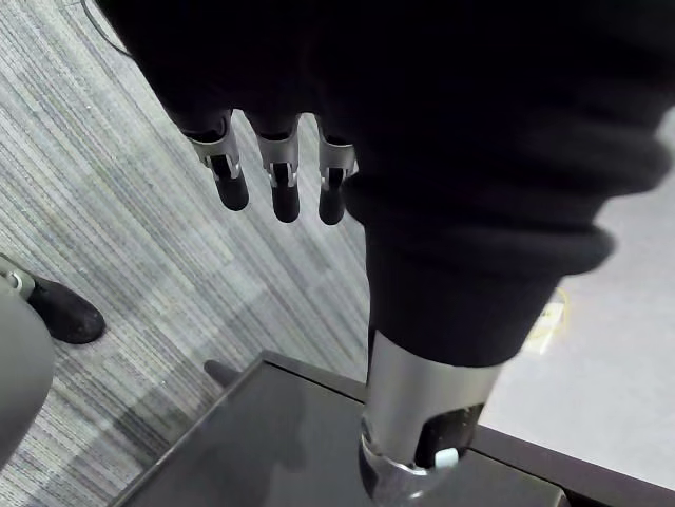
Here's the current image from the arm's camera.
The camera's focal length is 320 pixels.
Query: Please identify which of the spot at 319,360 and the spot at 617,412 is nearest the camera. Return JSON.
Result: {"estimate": "spot at 617,412"}
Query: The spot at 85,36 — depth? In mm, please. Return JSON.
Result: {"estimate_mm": 525}
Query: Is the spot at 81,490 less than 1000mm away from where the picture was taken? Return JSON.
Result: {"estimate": true}
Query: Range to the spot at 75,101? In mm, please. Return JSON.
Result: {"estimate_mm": 518}
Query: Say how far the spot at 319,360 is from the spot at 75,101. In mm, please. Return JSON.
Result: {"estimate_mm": 663}
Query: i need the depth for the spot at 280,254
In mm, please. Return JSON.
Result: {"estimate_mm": 706}
